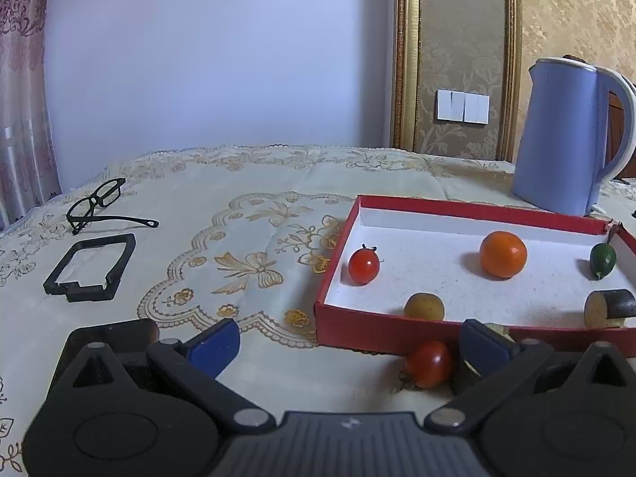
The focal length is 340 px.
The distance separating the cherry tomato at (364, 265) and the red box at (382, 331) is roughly 8cm.
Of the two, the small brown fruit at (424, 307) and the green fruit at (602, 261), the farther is the green fruit.
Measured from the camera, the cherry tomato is 26cm away.
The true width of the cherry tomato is 3cm.
